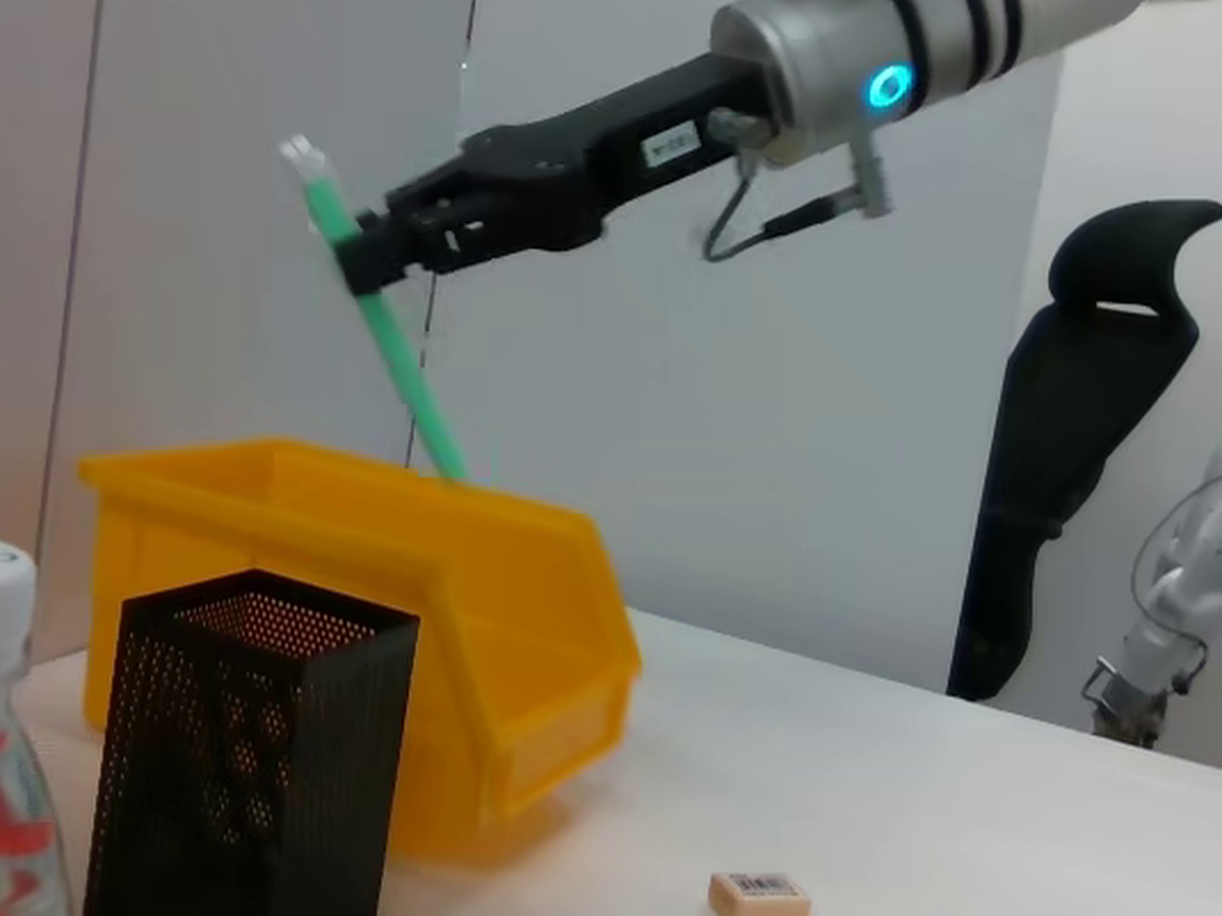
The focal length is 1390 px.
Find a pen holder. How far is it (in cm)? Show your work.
Pixel: (259, 693)
Opposite edges: (108, 734), (396, 772)
Size in pixels = sqrt((396 - 108)^2 + (772 - 734)^2) = 290 px
True size ≈ 9.6 cm
Distance from the camera = focal length * true size / size in pixels = 1390 * 9.6 / 290 = 46.0 cm
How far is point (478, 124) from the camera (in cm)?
100.2
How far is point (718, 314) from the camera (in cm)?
96.3
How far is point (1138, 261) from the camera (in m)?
2.248
